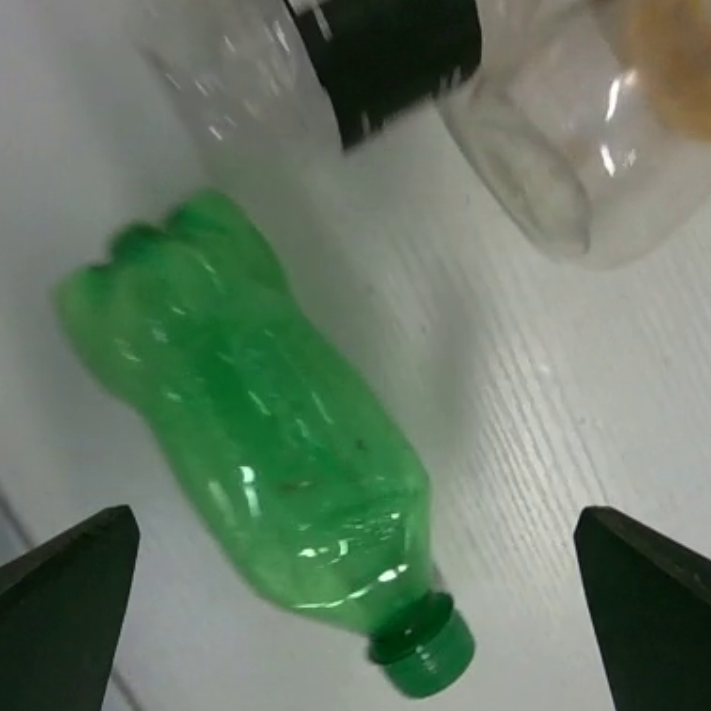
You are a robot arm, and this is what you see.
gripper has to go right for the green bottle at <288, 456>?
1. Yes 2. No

2. No

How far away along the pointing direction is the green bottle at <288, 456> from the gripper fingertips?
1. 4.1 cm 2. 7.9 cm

1. 4.1 cm

